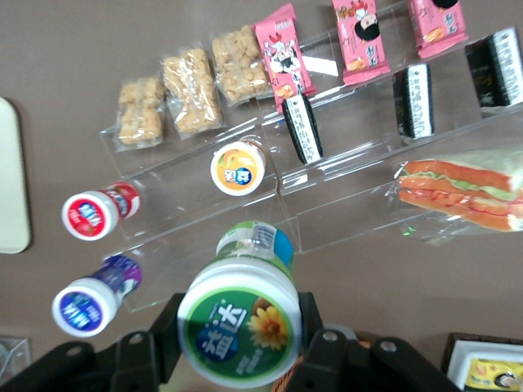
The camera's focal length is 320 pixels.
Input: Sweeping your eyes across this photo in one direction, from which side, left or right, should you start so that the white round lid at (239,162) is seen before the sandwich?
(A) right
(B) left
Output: (B) left
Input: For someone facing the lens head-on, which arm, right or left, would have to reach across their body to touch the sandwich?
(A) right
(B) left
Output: (A) right
